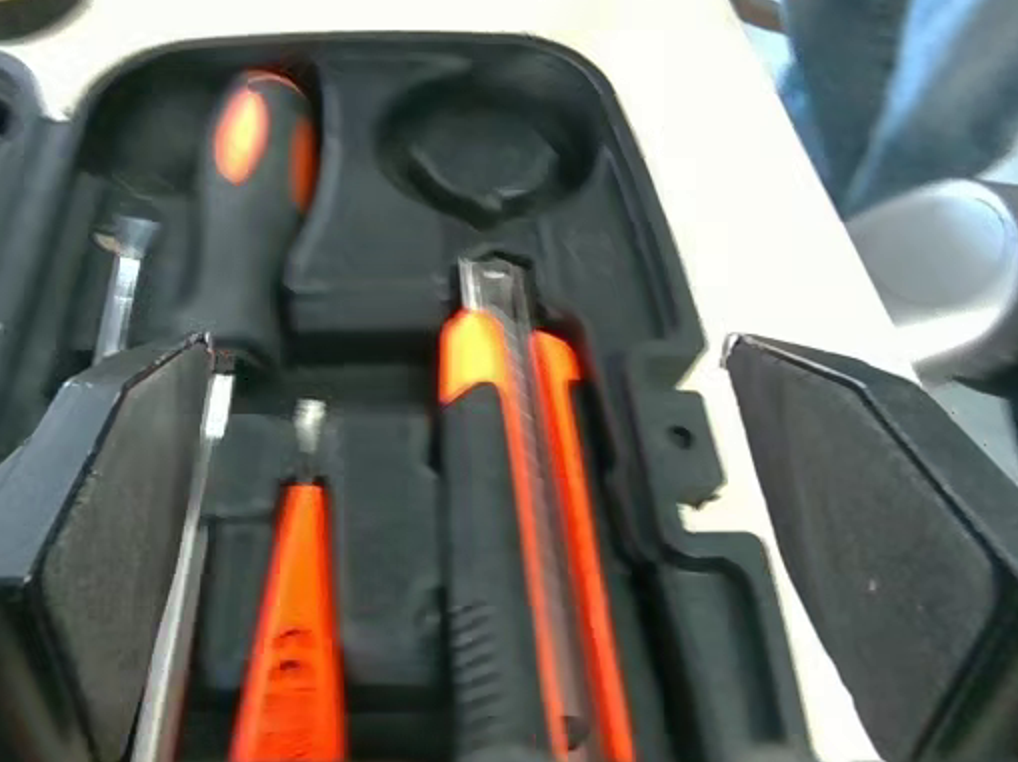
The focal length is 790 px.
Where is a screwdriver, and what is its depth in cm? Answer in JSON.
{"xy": [525, 579], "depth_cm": 13.0}
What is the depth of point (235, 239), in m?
0.177
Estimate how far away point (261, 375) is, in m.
0.165
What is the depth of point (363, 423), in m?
0.153
